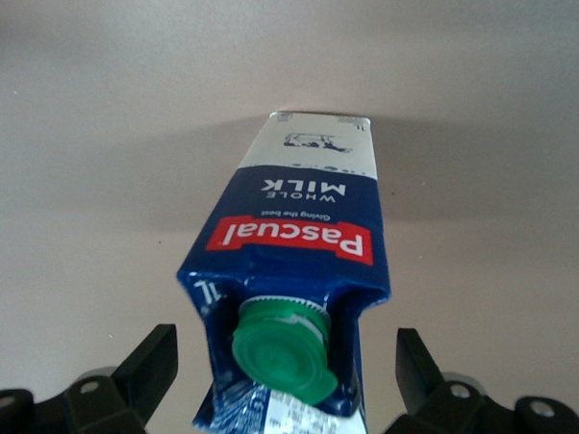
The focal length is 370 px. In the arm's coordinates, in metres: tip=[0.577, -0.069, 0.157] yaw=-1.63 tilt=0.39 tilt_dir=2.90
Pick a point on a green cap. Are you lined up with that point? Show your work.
Green cap: at (281, 337)
Where the gripper would land: (311, 193)
Gap right in the picture ~ 0.005 m (measured in the arm's xy plane; from this camera angle, the point appears left of the landing spot)
Gap up in the picture ~ 0.045 m (measured in the arm's xy plane; from this camera angle, the point appears below the landing spot)
Picture right, in the arm's axes = (cos(yaw), sin(yaw)) = (cos(-1.63), sin(-1.63)) = (-0.059, -0.998)
Picture up, in the arm's axes = (-sin(yaw), cos(yaw)) = (0.998, -0.059)
Move = gap right * picture right + gap up * picture up = 0.005 * (-0.059, -0.998) + 0.045 * (0.998, -0.059) = (0.045, -0.008) m
Goal = tip + move = (0.577, -0.069) + (0.045, -0.008) = (0.622, -0.077) m
Distance to move = sqrt(0.045**2 + (-0.008)**2) = 0.046 m
Lined up (within 0.02 m)? 0.046 >= 0.02, so no
